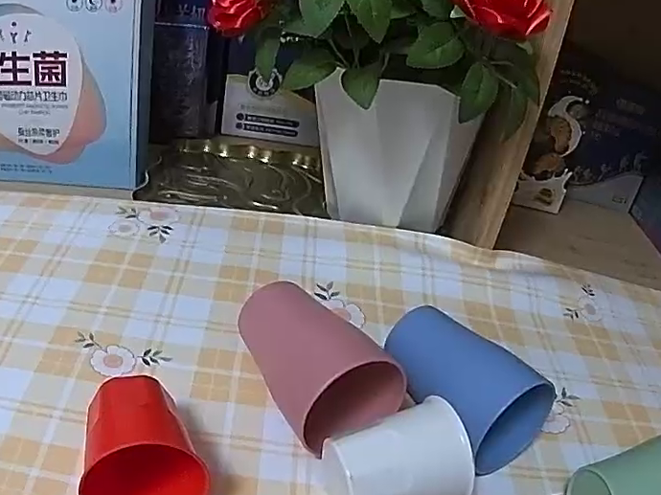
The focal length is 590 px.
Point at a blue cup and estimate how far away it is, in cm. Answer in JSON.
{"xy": [503, 404], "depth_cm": 31.1}
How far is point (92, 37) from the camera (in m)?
0.508
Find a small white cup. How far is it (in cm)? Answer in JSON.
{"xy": [407, 464], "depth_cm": 28.9}
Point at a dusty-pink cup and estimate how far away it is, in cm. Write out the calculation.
Location: (295, 348)
Edges: (268, 389), (359, 329)
Size in pixels = sqrt((359 - 268)^2 + (389 - 329)^2) = 109 px
Real size ≈ 6.4 cm
Distance = focal length * real size / size in pixels = 590 * 6.4 / 109 = 34.6 cm
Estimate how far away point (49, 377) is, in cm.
36.4
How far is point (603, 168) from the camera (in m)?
0.757
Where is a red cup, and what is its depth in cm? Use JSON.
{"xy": [146, 482], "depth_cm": 31.2}
